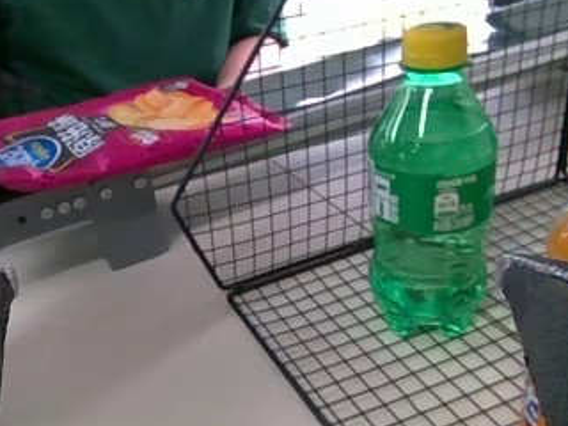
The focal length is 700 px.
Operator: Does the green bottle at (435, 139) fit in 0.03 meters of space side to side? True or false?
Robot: false
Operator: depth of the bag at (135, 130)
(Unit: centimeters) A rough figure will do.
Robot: 50
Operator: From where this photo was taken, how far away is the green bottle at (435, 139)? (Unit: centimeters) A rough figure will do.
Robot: 32
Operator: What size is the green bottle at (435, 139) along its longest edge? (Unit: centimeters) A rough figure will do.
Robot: 15
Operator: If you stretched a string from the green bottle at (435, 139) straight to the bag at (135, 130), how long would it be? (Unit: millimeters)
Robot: 234
